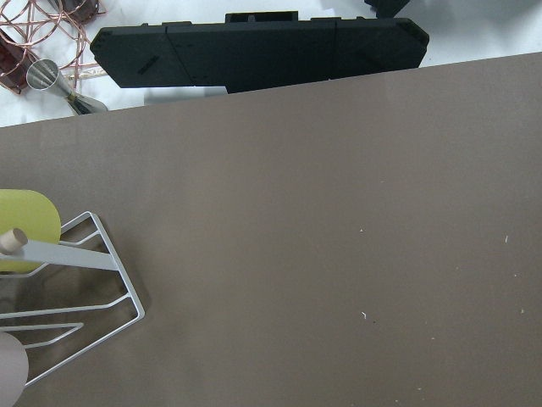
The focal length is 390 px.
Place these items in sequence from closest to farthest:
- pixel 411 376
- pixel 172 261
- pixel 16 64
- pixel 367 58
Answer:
1. pixel 411 376
2. pixel 172 261
3. pixel 367 58
4. pixel 16 64

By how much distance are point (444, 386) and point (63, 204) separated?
1.469ft

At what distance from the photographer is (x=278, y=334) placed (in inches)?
15.86

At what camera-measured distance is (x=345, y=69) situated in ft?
1.59

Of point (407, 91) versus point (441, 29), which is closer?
point (407, 91)

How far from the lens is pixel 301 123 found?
1.465 ft

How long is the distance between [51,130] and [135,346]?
0.895ft

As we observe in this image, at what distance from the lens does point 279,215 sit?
16.83 inches

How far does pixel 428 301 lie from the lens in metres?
0.40

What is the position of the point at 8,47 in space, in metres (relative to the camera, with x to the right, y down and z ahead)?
(-0.357, -0.214, 0.531)

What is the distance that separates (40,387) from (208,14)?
1.765ft

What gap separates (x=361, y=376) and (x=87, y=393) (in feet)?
0.92

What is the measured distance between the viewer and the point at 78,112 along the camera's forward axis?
546 millimetres

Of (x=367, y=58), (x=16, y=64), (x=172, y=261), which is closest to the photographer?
(x=172, y=261)

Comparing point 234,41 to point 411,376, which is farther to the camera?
point 234,41

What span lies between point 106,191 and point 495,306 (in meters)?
0.43

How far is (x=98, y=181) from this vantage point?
1.484ft

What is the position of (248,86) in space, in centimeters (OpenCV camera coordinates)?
(-3.1, -16.2, 53.6)

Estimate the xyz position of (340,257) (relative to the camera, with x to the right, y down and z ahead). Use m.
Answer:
(0.072, 0.054, 0.413)

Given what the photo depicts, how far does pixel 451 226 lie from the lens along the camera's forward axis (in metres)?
0.41

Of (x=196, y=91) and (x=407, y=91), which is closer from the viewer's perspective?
(x=407, y=91)

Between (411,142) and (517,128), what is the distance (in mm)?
114

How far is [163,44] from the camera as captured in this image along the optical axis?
0.45m
